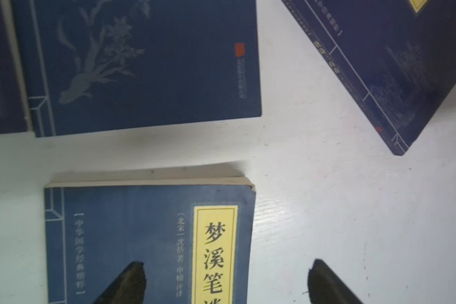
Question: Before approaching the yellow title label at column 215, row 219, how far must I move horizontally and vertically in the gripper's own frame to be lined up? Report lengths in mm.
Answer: Left 10 mm, down 33 mm.

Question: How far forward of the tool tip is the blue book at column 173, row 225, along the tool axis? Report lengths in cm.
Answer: 5.7 cm.

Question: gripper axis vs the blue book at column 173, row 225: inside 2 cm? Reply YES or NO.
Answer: NO.

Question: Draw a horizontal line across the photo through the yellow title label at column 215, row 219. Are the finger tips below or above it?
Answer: Below.

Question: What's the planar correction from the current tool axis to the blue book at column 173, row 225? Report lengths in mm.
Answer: Left 39 mm, down 32 mm.

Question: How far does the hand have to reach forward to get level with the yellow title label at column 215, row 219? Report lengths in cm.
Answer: 6.2 cm.

